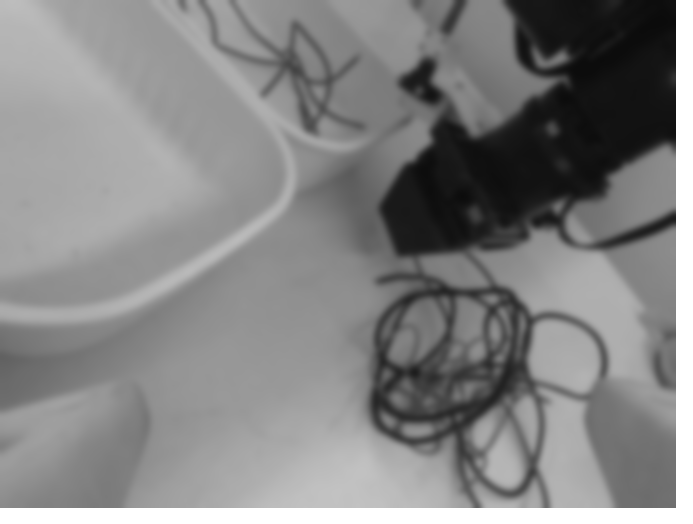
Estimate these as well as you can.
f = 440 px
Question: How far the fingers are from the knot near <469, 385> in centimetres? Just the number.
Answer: 23.1

